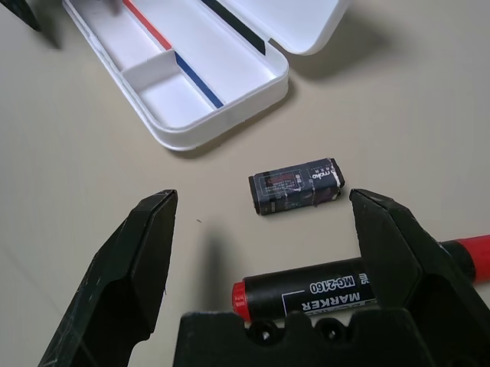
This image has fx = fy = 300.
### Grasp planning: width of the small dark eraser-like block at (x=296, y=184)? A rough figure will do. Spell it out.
Two centimetres.

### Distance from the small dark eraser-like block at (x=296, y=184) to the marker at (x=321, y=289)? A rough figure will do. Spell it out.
Five centimetres.

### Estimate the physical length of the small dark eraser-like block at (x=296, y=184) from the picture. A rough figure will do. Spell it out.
Four centimetres.

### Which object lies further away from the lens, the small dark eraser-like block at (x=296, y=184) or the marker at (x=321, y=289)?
The small dark eraser-like block.

